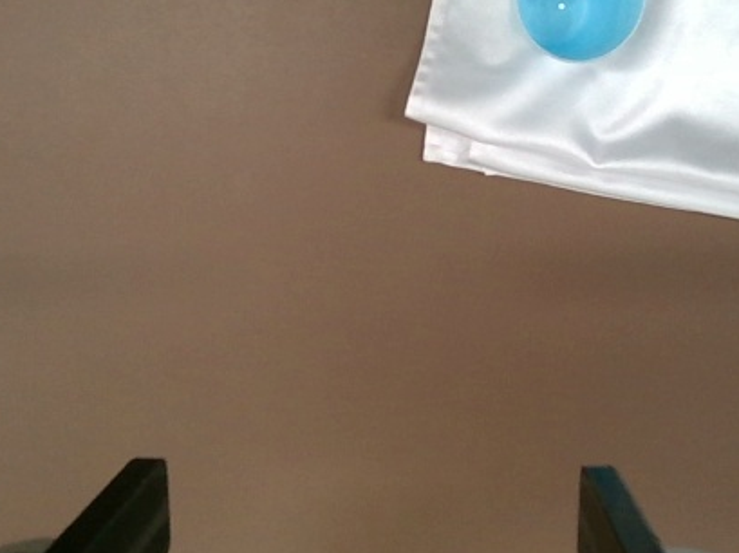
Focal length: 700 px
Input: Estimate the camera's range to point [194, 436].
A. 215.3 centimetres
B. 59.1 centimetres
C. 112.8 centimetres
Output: B.
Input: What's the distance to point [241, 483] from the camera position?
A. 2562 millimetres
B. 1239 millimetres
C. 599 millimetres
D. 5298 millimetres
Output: C.
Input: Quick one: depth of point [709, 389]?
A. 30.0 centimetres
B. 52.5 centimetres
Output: B.
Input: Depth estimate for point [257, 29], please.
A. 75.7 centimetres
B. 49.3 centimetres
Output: B.
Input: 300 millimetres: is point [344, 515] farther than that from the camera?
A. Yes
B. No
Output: A.
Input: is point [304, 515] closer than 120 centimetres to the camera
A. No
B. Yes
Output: B.
